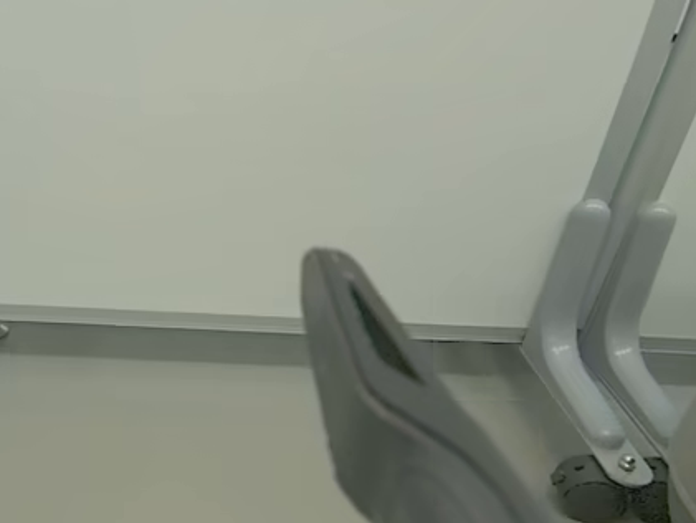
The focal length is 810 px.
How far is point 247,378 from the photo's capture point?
3.097 ft

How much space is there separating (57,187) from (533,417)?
22.55 inches

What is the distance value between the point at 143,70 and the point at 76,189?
0.14m

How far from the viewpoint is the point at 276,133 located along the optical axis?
800 millimetres

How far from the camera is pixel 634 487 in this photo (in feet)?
2.73

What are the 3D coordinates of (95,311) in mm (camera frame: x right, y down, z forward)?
(-271, 55, 852)

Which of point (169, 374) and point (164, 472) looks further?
point (169, 374)

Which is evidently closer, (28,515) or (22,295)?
(28,515)

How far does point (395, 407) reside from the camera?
9.2 cm

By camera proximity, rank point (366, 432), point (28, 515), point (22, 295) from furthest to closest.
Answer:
point (22, 295) → point (28, 515) → point (366, 432)

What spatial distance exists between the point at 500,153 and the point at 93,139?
400 mm

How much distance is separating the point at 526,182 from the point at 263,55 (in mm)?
304

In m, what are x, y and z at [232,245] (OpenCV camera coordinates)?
(-0.119, -0.017, 0.851)

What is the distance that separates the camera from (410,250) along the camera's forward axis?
35.51 inches

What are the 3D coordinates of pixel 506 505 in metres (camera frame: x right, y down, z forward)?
(0.015, 0.023, 0.083)

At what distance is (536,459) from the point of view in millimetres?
902

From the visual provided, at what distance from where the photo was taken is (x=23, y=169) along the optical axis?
2.467ft

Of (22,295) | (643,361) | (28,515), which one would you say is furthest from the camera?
(643,361)

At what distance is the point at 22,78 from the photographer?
71.0 centimetres

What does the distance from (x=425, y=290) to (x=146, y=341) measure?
1.066 feet

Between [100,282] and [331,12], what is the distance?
354mm

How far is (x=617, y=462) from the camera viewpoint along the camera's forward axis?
0.85 metres

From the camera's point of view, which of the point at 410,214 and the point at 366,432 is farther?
the point at 410,214
